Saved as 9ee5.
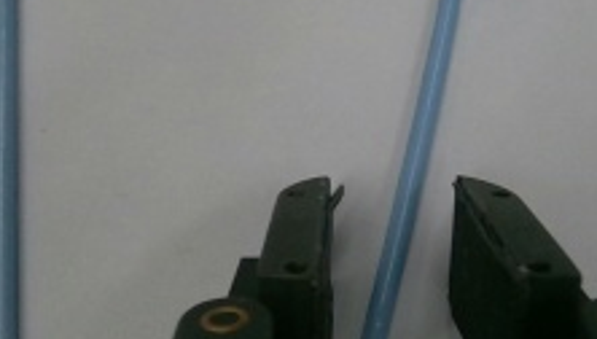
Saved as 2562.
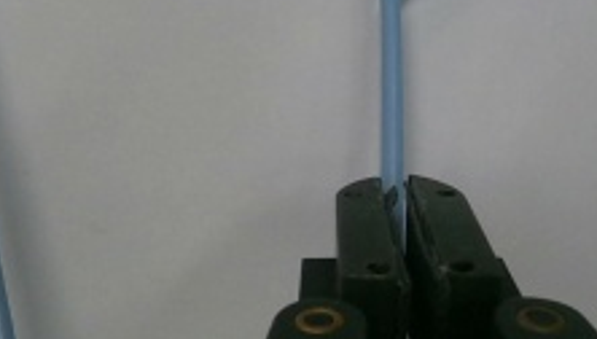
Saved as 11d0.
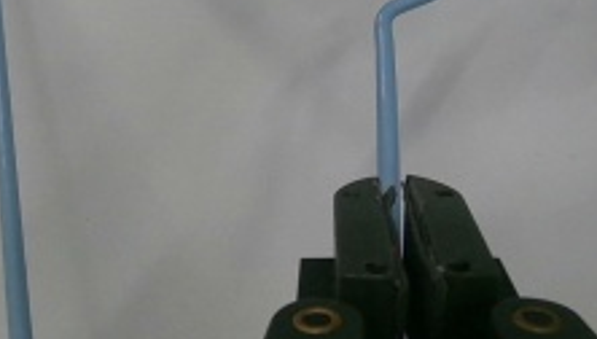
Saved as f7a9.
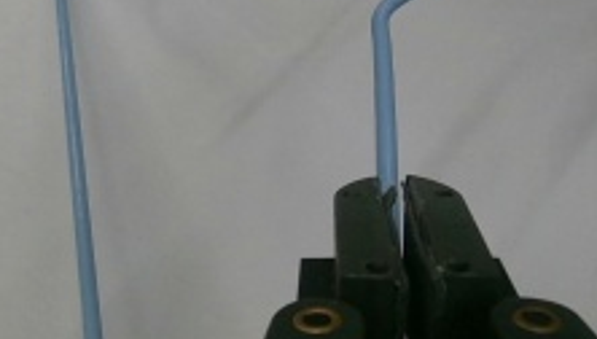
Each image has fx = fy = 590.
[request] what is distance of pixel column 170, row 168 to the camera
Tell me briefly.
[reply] That's 21 centimeters.
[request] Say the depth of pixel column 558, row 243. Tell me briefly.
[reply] Its depth is about 19 centimeters.
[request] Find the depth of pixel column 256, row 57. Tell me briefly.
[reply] The depth is 24 centimeters.
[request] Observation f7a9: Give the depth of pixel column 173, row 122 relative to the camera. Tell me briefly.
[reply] I'd estimate 22 centimeters.
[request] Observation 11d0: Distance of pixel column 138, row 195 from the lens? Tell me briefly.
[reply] 17 centimeters, roughly.
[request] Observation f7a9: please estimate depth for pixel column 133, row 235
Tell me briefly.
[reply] I'd estimate 20 centimeters.
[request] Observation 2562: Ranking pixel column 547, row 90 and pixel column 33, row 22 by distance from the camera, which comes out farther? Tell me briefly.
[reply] Pixel column 33, row 22 is the farther one.
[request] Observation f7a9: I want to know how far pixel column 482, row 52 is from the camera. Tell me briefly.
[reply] It's roughly 23 centimeters from the lens.
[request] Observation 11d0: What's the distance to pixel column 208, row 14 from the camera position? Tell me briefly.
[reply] Estimated at 20 centimeters.
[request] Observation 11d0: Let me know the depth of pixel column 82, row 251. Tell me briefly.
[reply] Estimated at 17 centimeters.
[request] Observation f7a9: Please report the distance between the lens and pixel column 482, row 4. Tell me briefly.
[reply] The depth is 24 centimeters.
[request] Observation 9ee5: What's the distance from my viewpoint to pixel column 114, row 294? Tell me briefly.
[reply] Its depth is about 11 centimeters.
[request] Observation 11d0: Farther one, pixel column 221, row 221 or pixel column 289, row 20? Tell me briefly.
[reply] That would be pixel column 289, row 20.
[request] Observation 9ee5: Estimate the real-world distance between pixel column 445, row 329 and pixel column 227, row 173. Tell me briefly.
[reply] Approximately 5 centimeters.
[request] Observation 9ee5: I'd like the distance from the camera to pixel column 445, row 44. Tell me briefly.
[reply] Roughly 12 centimeters from the viewpoint.
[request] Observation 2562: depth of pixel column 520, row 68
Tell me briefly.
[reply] Close to 13 centimeters.
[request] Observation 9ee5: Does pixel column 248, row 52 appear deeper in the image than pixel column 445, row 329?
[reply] Yes.
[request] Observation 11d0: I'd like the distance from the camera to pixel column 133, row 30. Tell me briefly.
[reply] The depth is 20 centimeters.
